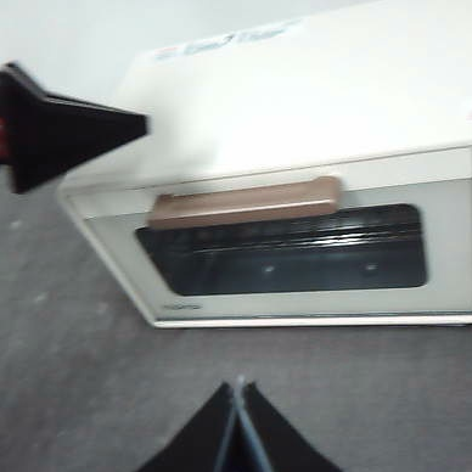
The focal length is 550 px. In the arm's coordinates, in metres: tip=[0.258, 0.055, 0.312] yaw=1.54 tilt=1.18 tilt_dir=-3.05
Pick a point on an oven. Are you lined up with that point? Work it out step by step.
Oven: pixel (330, 180)
Where the gripper would land if lowered vertically: below the image
Offset right in the image ≈ 0.031 m
Offset up in the image ≈ 0.223 m
Image right, in the arm's axes = (cos(yaw), sin(yaw)) = (cos(1.54), sin(1.54)) = (0.031, 1.000)
Image up, in the arm's axes = (-sin(yaw), cos(yaw)) = (-1.000, 0.031)
Move = offset right × image right + offset up × image up = 0.031 × (0.031, 1.000) + 0.223 × (-1.000, 0.031) = (-0.222, 0.038) m
Goal = tip + move = (0.258, 0.055) + (-0.222, 0.038) = (0.036, 0.093) m
Distance to move = √((-0.222)² + 0.038²) = 0.225 m
Lined up (within 0.02 m)? 0.225 ≥ 0.02, so no
